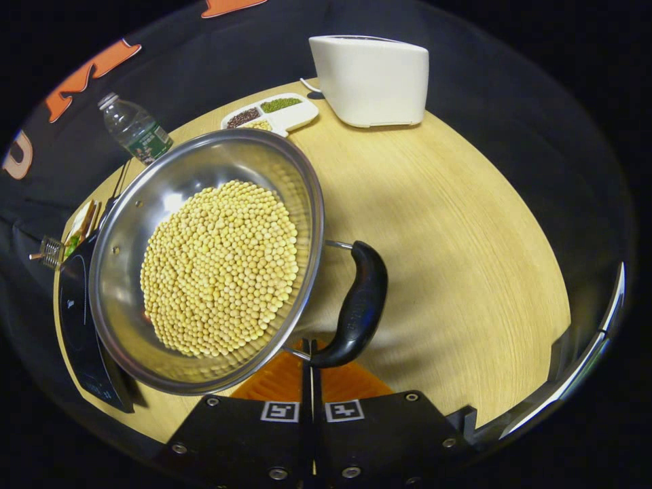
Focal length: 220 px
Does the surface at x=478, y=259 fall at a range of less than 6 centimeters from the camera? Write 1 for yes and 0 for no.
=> 0
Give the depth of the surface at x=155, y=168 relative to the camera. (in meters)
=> about 0.177 meters
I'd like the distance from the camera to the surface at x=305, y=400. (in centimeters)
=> about 6.9 centimeters
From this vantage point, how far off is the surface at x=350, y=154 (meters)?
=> about 0.221 meters
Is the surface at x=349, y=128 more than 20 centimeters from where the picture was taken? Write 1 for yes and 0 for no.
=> 1
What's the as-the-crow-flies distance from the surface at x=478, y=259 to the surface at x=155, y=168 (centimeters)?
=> about 34.4 centimeters
